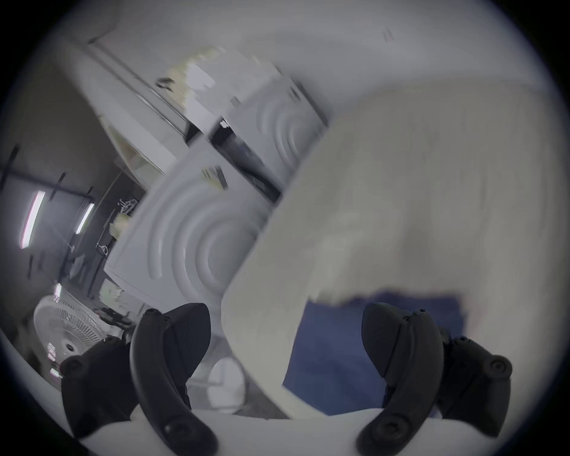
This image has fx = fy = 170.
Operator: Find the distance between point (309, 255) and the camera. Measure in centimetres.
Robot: around 35.6 centimetres
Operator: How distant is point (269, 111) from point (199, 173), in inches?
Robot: around 17.9 inches
